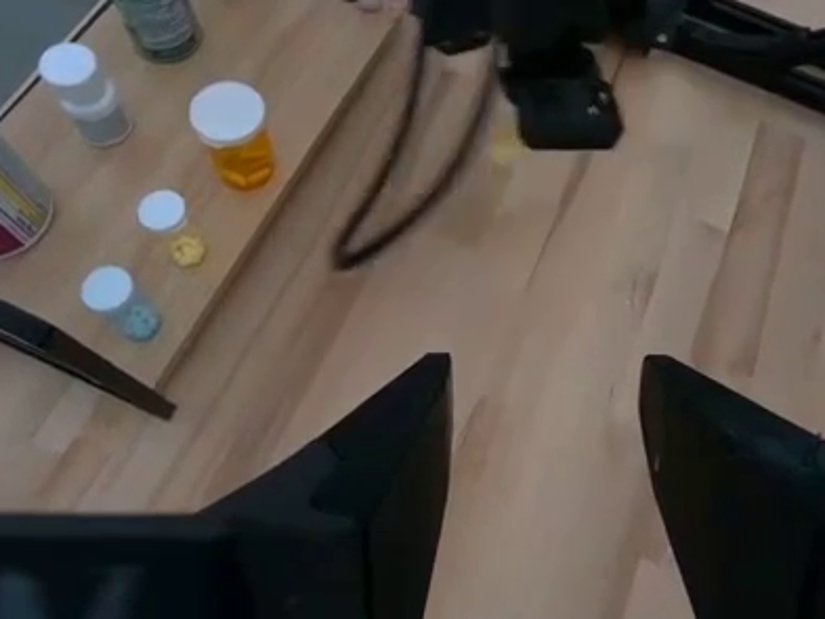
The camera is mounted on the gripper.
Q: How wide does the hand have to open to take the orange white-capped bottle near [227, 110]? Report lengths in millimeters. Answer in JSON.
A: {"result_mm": 38}
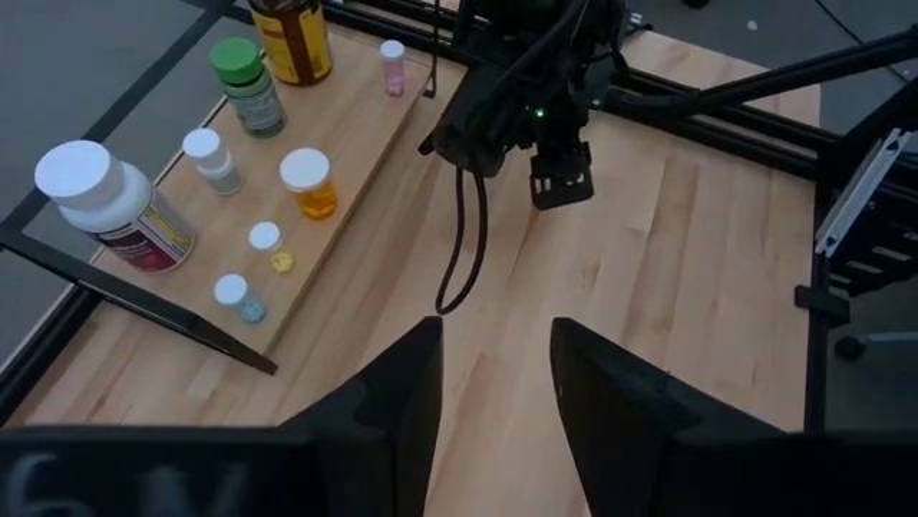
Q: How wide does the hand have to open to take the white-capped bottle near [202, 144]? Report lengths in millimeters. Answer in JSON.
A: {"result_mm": 33}
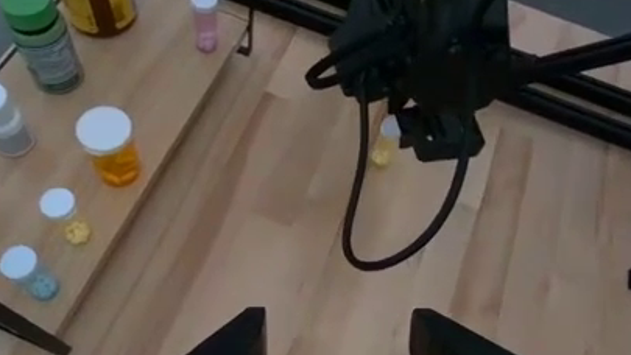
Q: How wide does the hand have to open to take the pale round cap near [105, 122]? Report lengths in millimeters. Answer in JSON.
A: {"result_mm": 45}
